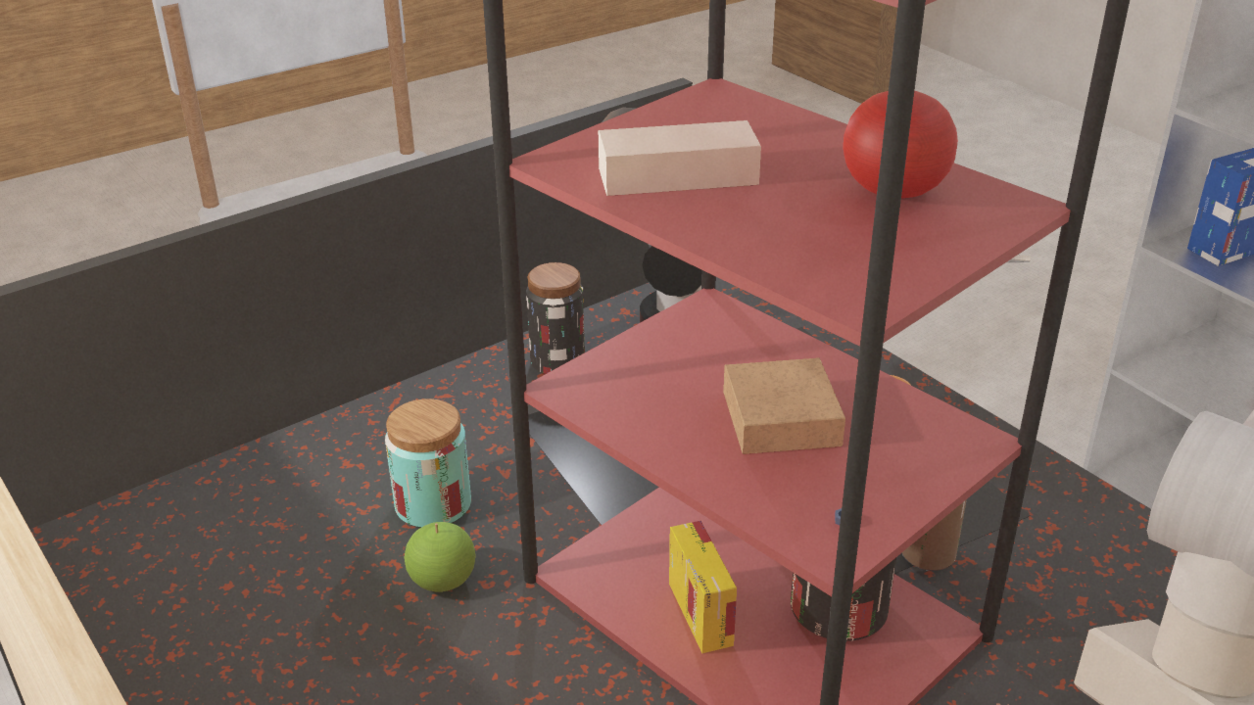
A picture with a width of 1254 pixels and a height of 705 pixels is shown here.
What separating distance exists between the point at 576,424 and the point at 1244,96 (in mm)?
1412

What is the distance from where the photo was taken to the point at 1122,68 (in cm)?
355.6

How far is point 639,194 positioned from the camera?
3.136 feet

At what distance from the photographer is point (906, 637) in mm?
1168

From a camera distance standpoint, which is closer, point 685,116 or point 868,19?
point 685,116

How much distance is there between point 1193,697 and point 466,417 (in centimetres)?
86.2

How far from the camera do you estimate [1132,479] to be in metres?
2.345

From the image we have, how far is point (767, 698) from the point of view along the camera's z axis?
43.74 inches

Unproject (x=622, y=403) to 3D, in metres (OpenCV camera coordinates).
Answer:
(-0.004, 0.044, 1.103)

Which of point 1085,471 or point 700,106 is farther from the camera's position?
point 1085,471

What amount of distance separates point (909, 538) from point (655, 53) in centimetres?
333.4

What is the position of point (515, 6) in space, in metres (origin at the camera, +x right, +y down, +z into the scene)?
(-0.344, -1.071, 4.015)

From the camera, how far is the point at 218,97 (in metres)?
3.618

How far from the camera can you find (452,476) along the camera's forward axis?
1.279m

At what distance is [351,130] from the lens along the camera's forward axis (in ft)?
11.950

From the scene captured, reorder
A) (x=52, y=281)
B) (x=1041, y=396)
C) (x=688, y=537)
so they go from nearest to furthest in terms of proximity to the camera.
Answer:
(x=1041, y=396) < (x=688, y=537) < (x=52, y=281)

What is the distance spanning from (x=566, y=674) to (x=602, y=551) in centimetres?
15.0
